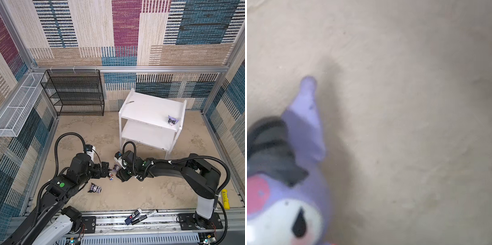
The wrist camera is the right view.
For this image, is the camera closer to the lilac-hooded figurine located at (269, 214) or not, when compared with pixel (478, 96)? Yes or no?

Yes.

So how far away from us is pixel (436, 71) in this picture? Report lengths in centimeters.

Approx. 11.5 cm.

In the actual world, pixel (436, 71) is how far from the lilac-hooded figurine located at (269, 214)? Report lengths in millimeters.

Approx. 71 mm.

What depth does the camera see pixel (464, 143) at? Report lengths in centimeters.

Approx. 11.3 cm.

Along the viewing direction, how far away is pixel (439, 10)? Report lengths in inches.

Approx. 4.7 in.

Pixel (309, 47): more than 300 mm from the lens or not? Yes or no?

No.

